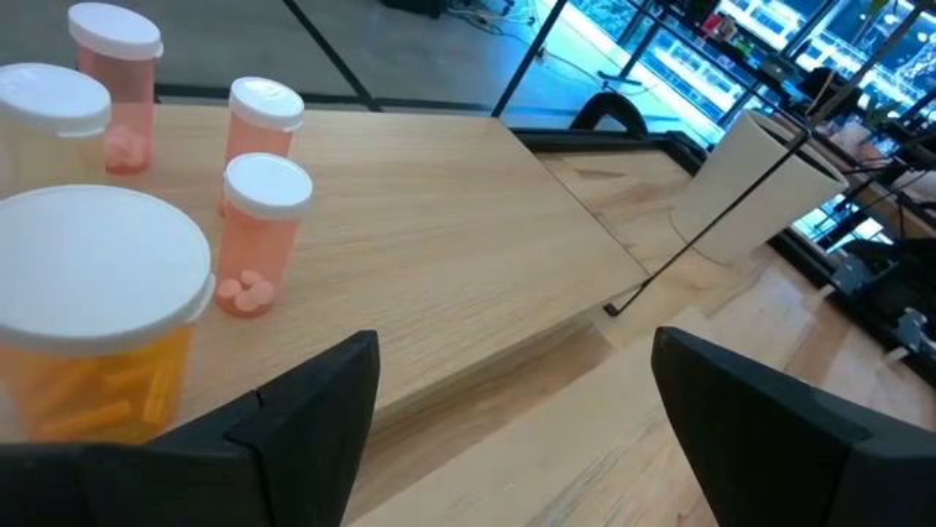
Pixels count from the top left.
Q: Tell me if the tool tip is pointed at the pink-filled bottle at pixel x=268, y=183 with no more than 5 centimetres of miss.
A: no
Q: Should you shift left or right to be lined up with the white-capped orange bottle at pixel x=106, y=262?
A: left
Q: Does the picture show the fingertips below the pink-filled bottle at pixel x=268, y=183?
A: yes
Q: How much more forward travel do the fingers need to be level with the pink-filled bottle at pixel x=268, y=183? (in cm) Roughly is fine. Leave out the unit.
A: 5
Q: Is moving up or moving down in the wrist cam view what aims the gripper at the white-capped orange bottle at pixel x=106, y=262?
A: up
